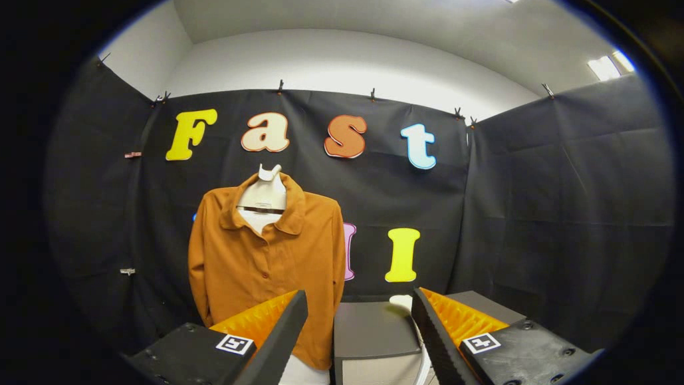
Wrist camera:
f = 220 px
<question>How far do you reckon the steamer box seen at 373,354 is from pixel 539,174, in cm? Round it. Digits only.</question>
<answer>100</answer>
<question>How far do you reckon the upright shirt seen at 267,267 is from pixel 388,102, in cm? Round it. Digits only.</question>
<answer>108</answer>
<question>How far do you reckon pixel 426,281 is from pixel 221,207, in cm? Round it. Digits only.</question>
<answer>100</answer>
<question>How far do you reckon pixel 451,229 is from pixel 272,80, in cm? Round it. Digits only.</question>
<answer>147</answer>
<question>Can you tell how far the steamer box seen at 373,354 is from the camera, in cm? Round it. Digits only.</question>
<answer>32</answer>
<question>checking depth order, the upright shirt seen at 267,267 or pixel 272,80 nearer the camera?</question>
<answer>upright shirt seen at 267,267</answer>
